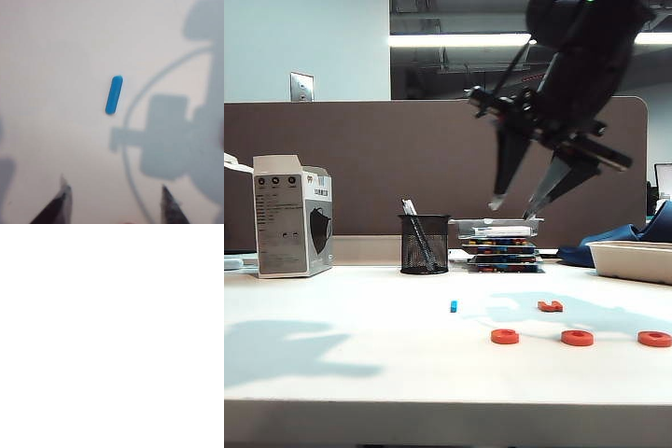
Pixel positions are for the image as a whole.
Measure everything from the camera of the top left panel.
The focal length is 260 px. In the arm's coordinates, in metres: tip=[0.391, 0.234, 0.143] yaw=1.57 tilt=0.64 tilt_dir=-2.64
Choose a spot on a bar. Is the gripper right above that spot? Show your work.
Bar: at (114, 94)
Spot straight below the gripper: (177, 142)
Error right in the image ≈ -0.051 m
Error up in the image ≈ 0.035 m
Image right, in the arm's axes = (cos(yaw), sin(yaw)) = (cos(1.57), sin(1.57)) = (0.001, 1.000)
Image up, in the arm's axes = (-sin(yaw), cos(yaw)) = (-1.000, 0.001)
Move = error right * image right + error up * image up = -0.051 * (0.001, 1.000) + 0.035 * (-1.000, 0.001) = (-0.035, -0.051) m
Target = tip + move = (0.391, 0.234) + (-0.035, -0.051) = (0.356, 0.183) m
Distance to move = sqrt((-0.035)^2 + (-0.051)^2) = 0.062 m
Lined up (within 0.02 m)? 0.062 >= 0.02, so no
